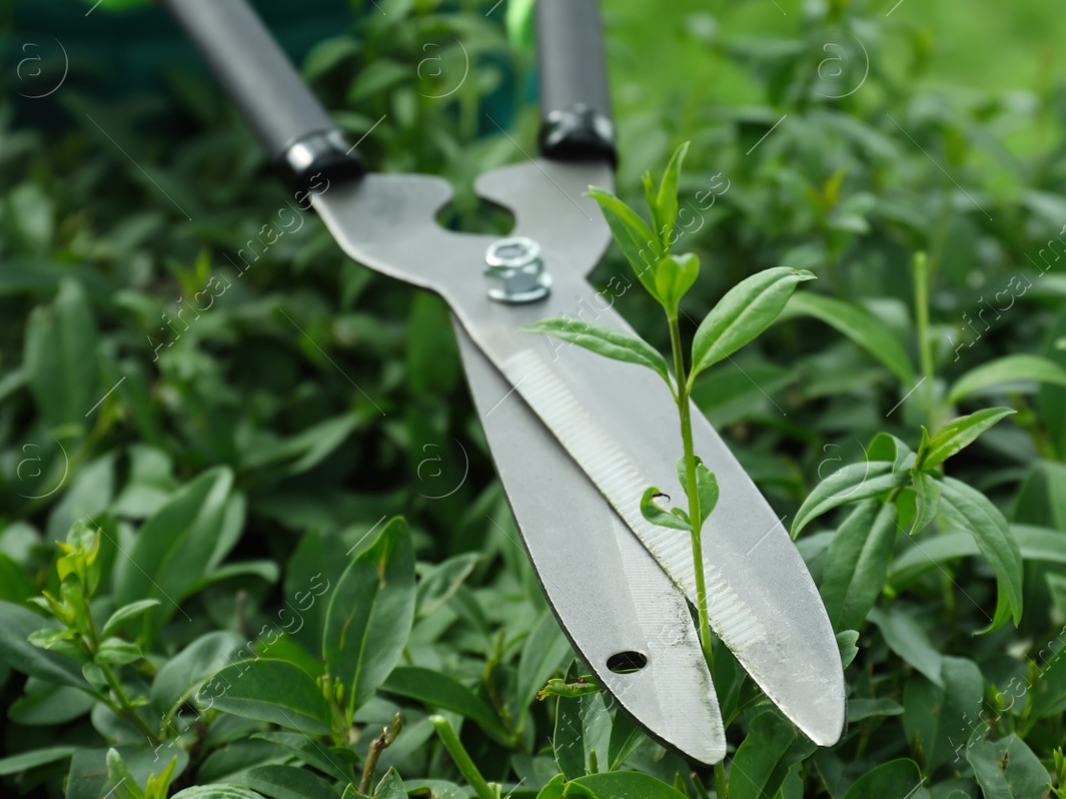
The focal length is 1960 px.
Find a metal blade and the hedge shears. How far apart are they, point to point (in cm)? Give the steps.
Metal blade: at (611, 412), depth ≈ 60.5 cm
Hedge shears: at (516, 282), depth ≈ 65.4 cm
Offset in the image plane ≈ 5.1 cm
Depth offset = 65.4 - 60.5 = 4.9 cm
Straight-line distance = √(offset in the image plane² + depth offset²) = √(5.1² + 4.9²) = 7.1 cm
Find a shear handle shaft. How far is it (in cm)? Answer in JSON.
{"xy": [206, 3], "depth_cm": 72.5}
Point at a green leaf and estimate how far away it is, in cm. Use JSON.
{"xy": [370, 614], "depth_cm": 59.4}
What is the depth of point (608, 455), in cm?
59.4
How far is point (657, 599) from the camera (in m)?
0.562
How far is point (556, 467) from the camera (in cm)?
59.7
